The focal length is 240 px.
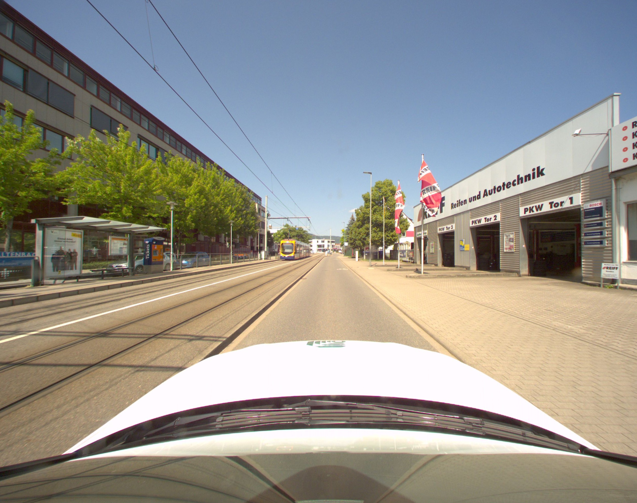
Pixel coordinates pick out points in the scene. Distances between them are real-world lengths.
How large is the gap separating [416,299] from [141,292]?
9.00 meters

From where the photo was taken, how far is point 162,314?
5207 mm

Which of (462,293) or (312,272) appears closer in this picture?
(462,293)

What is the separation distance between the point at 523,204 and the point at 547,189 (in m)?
1.47

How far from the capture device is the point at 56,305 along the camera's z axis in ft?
20.0

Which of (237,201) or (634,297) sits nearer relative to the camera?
(634,297)

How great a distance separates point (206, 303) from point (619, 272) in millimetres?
13500

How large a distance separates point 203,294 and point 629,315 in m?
10.4

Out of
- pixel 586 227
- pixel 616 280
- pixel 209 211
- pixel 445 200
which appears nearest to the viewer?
pixel 616 280

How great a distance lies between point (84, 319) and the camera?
4.71 meters

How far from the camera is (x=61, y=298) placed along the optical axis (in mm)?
6916

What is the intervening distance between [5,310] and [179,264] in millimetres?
15141

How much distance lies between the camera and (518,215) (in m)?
12.6

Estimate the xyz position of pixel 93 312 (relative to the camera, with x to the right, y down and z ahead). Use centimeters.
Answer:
(-515, 138, 534)

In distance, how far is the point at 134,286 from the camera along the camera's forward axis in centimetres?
937

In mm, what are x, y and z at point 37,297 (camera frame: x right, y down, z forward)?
(-7708, 1261, 6429)

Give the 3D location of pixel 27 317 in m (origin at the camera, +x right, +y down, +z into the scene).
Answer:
(-6.10, 1.37, 4.93)

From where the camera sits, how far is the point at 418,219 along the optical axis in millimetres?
26961

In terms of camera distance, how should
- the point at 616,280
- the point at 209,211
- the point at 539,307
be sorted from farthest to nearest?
1. the point at 209,211
2. the point at 616,280
3. the point at 539,307

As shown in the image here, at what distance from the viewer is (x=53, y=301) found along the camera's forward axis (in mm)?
6458

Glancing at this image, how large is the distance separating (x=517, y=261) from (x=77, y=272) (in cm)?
2049

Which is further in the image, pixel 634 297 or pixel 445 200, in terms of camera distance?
pixel 445 200

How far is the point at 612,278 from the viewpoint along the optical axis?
27.1 ft
